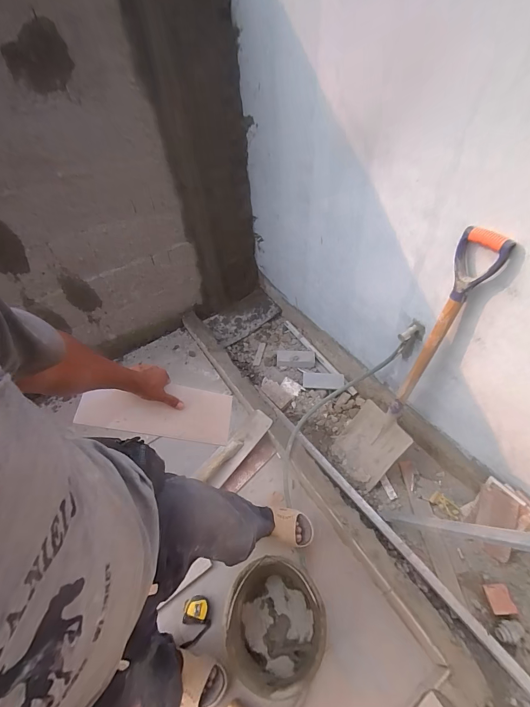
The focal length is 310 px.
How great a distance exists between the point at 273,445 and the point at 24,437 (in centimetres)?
116.3

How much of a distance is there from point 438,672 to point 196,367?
138.9cm

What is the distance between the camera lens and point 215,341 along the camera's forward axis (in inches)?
65.38

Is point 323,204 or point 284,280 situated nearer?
point 323,204

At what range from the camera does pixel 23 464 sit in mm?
202

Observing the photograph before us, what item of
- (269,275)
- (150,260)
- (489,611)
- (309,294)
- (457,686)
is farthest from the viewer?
(269,275)

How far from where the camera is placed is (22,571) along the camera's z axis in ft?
0.63

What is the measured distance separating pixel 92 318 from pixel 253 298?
2.821ft

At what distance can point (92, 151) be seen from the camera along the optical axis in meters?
1.06

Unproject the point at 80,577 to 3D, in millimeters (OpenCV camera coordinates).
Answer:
(-145, 176, 247)

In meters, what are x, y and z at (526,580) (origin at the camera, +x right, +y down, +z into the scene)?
(0.830, 0.717, 0.997)

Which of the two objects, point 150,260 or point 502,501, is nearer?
point 502,501

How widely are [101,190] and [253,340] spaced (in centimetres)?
97.8

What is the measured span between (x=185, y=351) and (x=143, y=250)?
54.3 centimetres

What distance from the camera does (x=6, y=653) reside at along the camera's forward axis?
0.622 ft

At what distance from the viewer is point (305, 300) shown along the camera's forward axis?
1647 mm

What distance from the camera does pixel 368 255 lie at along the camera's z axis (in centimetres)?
125.5

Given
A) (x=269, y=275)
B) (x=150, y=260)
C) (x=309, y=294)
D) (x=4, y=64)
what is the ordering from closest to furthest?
1. (x=4, y=64)
2. (x=150, y=260)
3. (x=309, y=294)
4. (x=269, y=275)

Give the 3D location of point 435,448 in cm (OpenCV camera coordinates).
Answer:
(67.2, 37.2, 123.5)

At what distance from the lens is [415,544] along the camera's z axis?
3.698ft

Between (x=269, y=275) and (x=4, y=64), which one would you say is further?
(x=269, y=275)

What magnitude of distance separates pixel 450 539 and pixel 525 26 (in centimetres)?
136.9

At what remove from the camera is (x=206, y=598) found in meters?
1.00
